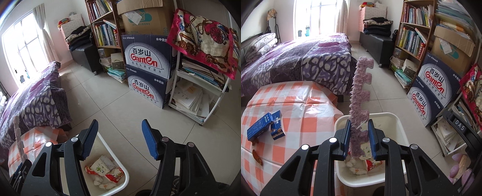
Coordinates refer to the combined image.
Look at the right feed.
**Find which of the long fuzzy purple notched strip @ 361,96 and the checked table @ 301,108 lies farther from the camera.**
checked table

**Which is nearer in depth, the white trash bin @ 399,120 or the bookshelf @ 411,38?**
white trash bin

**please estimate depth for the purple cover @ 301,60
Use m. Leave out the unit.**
0.412

